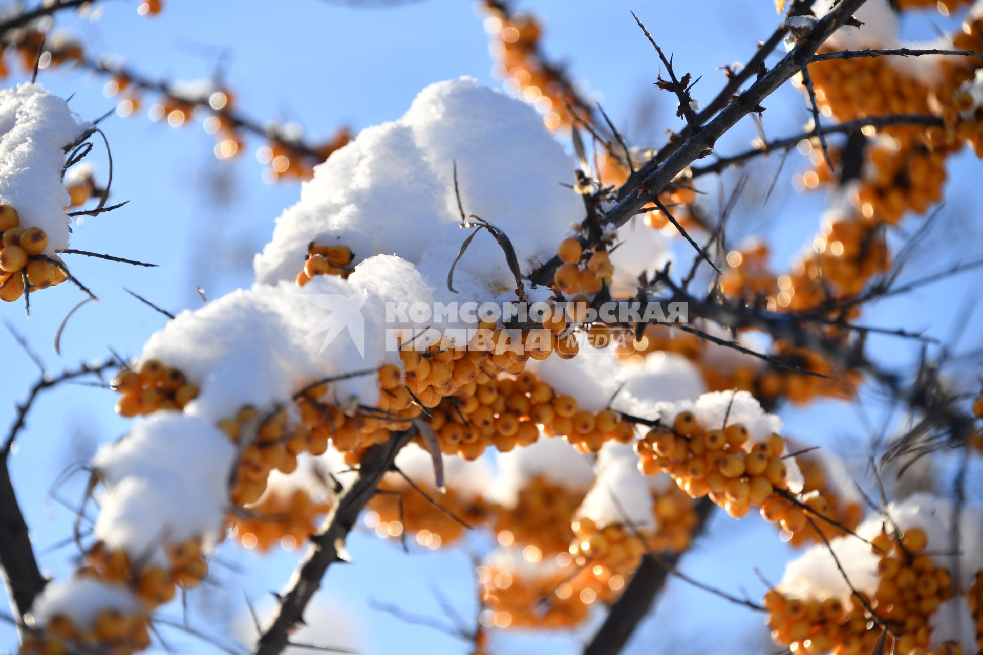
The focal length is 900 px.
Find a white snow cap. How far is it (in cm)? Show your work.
Pixel: (424, 198)
Edge pixels: (276, 225), (574, 163)
Span in the image = sqrt((574 - 276)^2 + (225 - 163)^2) = 304 px
Physical span: about 9.5 cm
Depth = focal length * physical span / span in the image = 900 * 9.5 / 304 = 28.1 cm
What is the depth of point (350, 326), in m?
0.22
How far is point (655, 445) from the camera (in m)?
0.28
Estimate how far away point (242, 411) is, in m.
0.20
